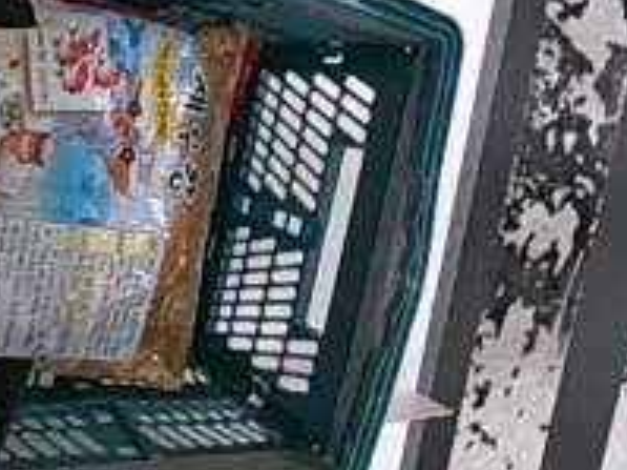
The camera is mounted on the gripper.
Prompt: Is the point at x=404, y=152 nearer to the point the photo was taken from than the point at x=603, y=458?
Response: Yes.

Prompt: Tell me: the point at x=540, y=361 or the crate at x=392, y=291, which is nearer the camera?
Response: The crate at x=392, y=291.

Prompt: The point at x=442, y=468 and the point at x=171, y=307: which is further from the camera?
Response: The point at x=442, y=468.

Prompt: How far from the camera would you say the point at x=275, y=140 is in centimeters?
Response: 37.1 centimeters.

